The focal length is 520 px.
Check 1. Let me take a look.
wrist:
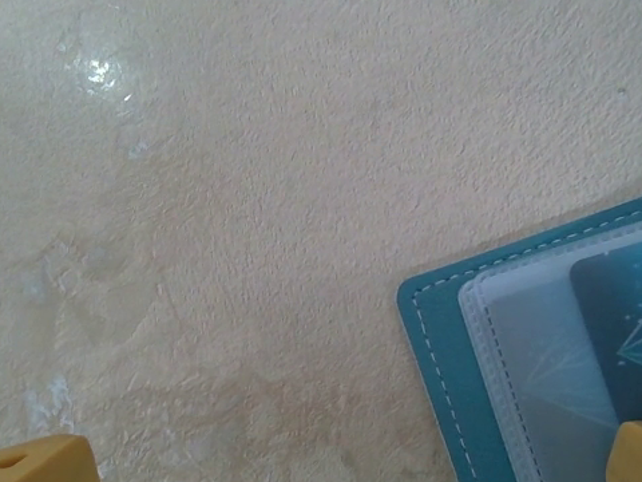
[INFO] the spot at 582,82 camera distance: 103 mm
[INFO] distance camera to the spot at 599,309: 93 mm
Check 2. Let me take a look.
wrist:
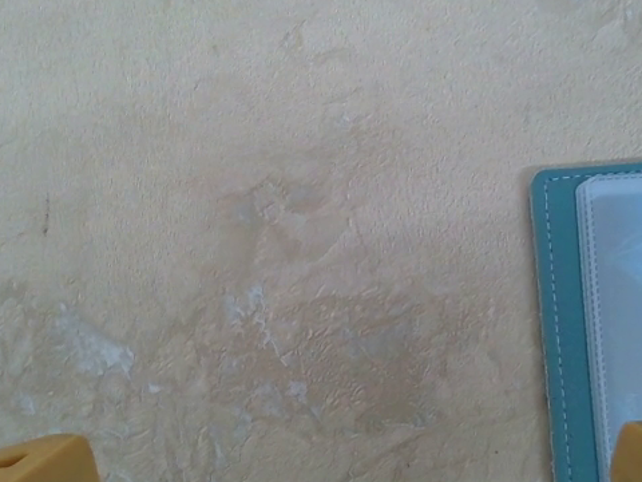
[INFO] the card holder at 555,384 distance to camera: 142 mm
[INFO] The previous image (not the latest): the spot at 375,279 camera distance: 112 mm
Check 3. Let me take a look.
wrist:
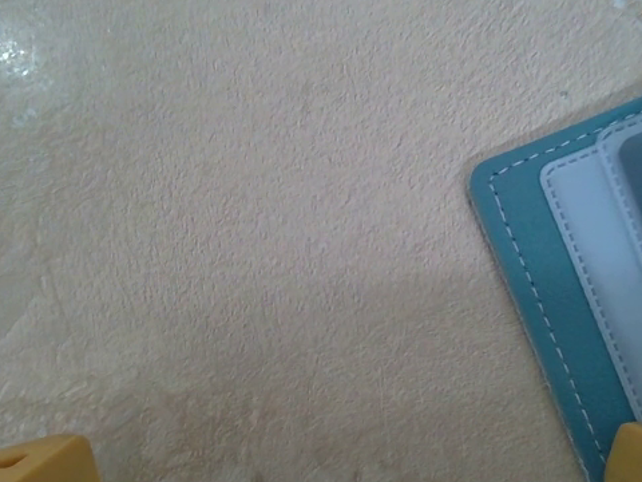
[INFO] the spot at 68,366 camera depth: 105 mm
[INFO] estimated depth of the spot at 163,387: 103 mm
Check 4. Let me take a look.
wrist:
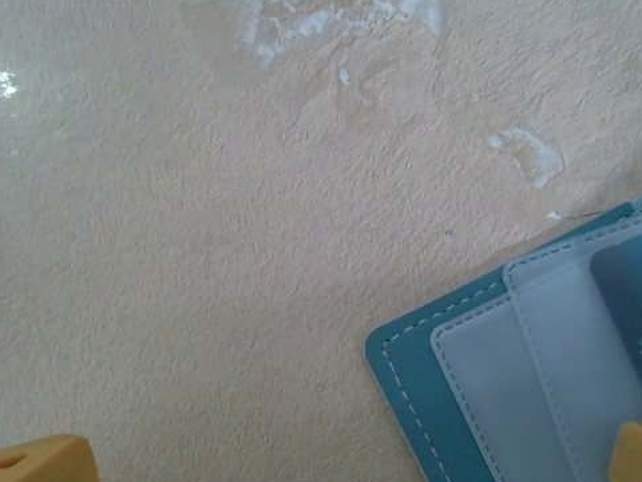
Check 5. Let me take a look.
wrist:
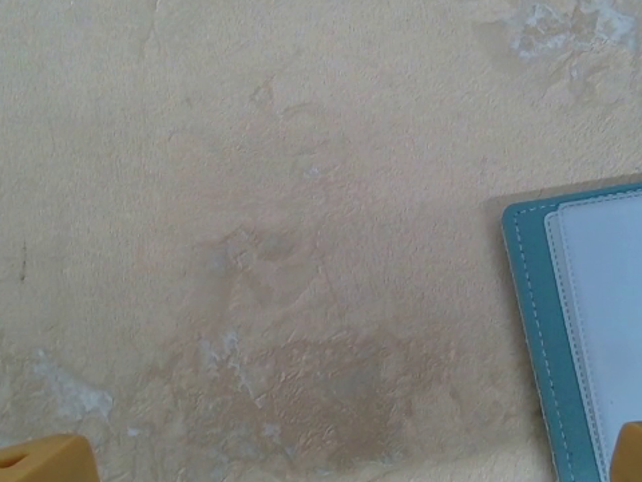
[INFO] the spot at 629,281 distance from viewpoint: 151 mm
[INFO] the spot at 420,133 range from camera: 180 mm
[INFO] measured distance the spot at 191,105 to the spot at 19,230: 79 mm
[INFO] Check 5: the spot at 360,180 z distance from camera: 180 mm
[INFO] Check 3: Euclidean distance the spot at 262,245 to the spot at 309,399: 31 mm
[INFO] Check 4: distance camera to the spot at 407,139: 106 mm
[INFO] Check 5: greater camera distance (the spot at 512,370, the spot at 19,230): the spot at 19,230
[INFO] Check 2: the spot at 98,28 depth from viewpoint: 200 mm
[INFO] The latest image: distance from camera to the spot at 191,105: 195 mm
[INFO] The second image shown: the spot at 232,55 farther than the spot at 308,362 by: 26 mm
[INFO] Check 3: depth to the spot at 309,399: 99 mm
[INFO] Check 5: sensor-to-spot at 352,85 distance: 187 mm
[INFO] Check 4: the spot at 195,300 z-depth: 110 mm
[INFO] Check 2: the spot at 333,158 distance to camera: 171 mm
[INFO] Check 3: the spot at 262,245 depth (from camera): 103 mm
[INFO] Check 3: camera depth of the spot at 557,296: 90 mm
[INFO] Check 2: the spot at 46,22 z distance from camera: 205 mm
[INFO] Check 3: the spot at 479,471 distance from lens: 94 mm
